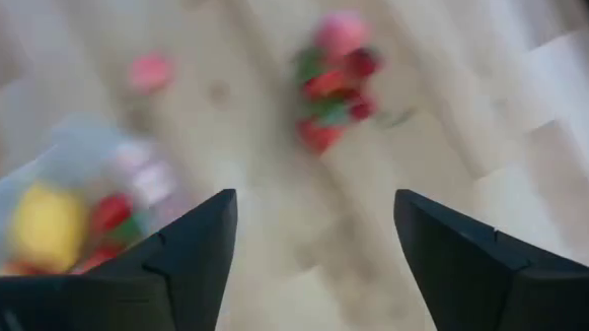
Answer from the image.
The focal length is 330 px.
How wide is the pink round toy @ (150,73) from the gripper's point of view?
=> 1.3 inches
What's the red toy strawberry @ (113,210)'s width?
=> 0.8 inches
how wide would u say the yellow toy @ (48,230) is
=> 1.9 inches
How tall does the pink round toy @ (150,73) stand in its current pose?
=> 0.8 inches
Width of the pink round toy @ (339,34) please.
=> 1.5 inches
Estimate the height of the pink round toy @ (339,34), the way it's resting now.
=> 0.7 inches
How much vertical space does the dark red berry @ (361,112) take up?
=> 0.8 inches
